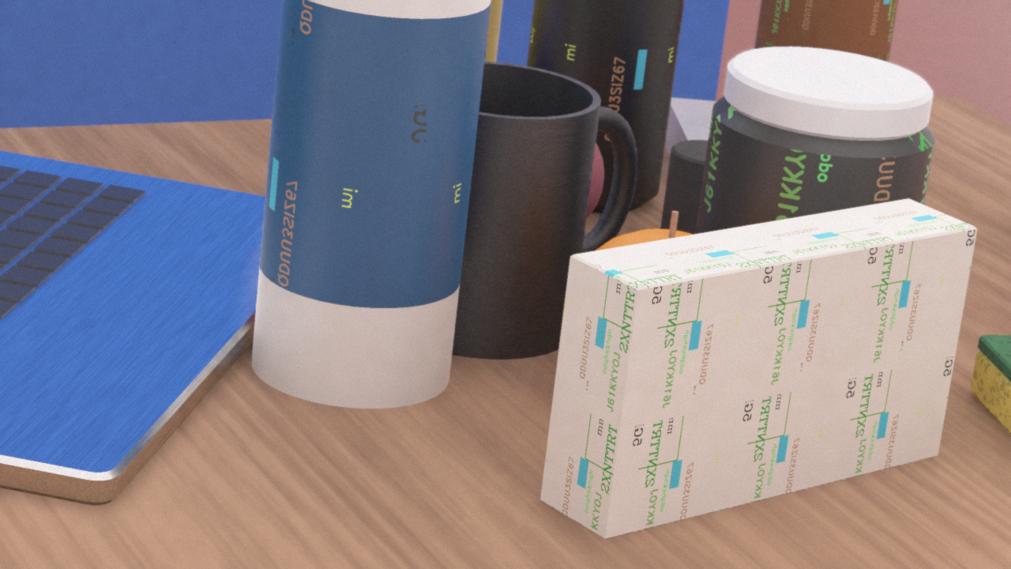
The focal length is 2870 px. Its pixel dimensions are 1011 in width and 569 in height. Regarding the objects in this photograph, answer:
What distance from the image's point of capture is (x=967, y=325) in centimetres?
122.5

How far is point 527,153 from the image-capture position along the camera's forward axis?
3.608ft

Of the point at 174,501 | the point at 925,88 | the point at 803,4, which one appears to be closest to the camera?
the point at 174,501

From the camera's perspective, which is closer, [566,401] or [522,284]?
[566,401]

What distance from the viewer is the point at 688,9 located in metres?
1.79

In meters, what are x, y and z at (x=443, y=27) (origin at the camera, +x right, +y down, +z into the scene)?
(-0.022, -0.092, 1.023)

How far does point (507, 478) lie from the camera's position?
1.02m

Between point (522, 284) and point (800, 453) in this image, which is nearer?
point (800, 453)

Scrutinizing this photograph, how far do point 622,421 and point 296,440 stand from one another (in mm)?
133

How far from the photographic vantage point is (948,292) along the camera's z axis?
1.05 metres

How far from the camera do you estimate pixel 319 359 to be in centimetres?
106.0

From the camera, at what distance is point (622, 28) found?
1.28 m

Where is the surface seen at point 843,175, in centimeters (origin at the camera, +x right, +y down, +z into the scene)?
(13.0, -4.2, 109.9)

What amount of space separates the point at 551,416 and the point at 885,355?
0.436 feet

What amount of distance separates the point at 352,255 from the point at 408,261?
0.069 feet

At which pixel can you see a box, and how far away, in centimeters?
(753, 363), 99.7 centimeters

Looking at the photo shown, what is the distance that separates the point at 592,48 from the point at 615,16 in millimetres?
18

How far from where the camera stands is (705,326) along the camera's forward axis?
3.200 ft
